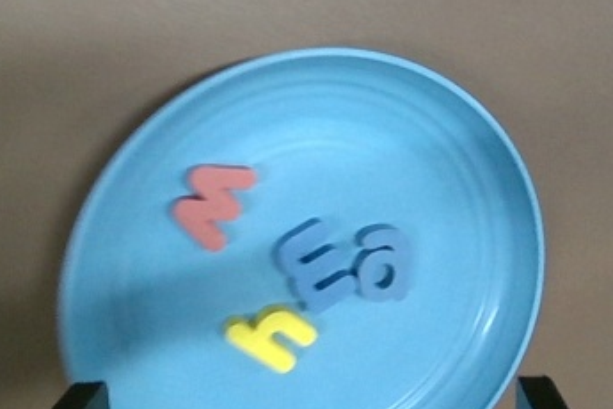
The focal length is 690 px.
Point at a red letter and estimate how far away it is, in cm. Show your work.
Position in the image: (212, 203)
Edges: (192, 238), (226, 166)
Size in pixels = sqrt((226 - 192)**2 + (238 - 166)**2) = 80 px
Actual size ~ 3.1 cm
Depth = focal length * actual size / size in pixels = 690 * 3.1 / 80 = 26.7 cm
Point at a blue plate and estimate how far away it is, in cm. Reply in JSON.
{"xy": [480, 404], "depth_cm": 30.7}
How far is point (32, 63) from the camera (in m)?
0.25
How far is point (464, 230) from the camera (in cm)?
30.7
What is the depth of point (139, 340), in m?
0.27
